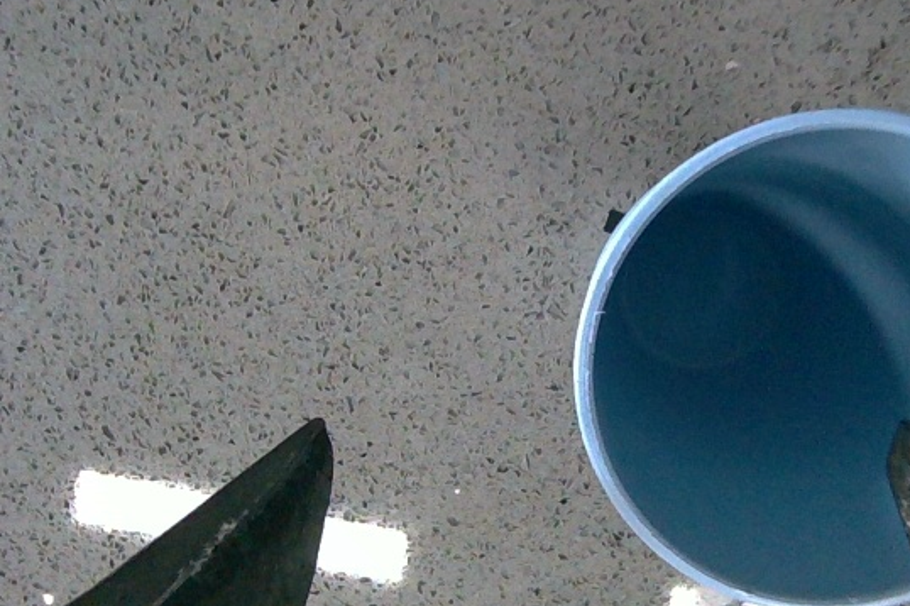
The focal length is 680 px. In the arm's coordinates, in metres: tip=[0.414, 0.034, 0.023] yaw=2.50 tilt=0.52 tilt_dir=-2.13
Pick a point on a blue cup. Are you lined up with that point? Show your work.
Blue cup: at (843, 275)
Going straight down, the gripper lands at: (599, 442)
Offset right in the picture ≈ 0.065 m
Offset up in the picture ≈ 0.030 m
Picture right, in the arm's axes = (cos(yaw), sin(yaw)) = (cos(2.50), sin(2.50)) = (-0.801, 0.598)
Picture up, in the arm's axes = (-sin(yaw), cos(yaw)) = (-0.598, -0.801)
Move = offset right × picture right + offset up × picture up = 0.065 × (-0.801, 0.598) + 0.030 × (-0.598, -0.801) = (-0.070, 0.015) m
Target = tip + move = (0.414, 0.034) + (-0.070, 0.015) = (0.344, 0.049) m
Distance to move = √((-0.070)² + 0.015²) = 0.072 m
Lined up (within 0.02 m)? 0.072 ≥ 0.02, so no
